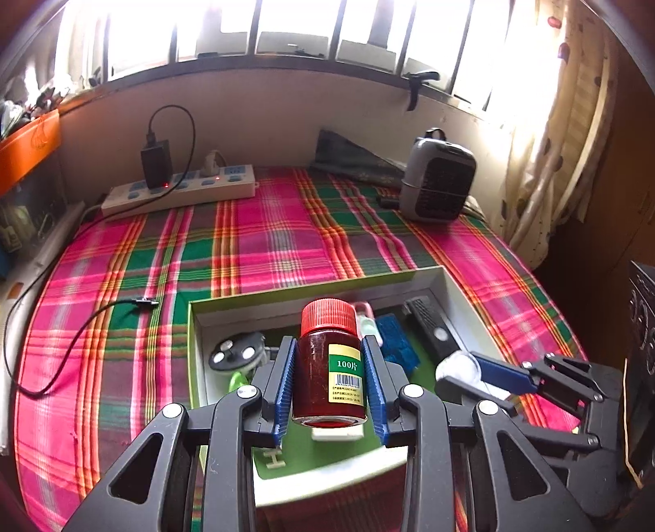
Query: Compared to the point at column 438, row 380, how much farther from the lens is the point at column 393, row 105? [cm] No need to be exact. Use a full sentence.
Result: The distance from the camera to the point at column 393, row 105 exceeds that to the point at column 438, row 380 by 27 cm.
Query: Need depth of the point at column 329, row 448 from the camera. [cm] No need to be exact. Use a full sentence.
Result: From the viewpoint of this photo, the point at column 329, row 448 is 15 cm away.
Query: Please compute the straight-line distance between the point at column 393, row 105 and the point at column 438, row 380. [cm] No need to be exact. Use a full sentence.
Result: The actual distance between the point at column 393, row 105 and the point at column 438, row 380 is close to 49 cm.
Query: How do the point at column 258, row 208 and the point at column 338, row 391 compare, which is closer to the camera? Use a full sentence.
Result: When the point at column 258, row 208 and the point at column 338, row 391 are compared by distance to the camera, the closer is the point at column 338, row 391.
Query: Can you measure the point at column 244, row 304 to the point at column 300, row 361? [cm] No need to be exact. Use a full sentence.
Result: The actual distance between the point at column 244, row 304 and the point at column 300, row 361 is close to 10 cm.
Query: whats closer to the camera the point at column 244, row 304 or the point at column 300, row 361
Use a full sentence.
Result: Between the point at column 244, row 304 and the point at column 300, row 361, the one that comes first in depth is the point at column 300, row 361.
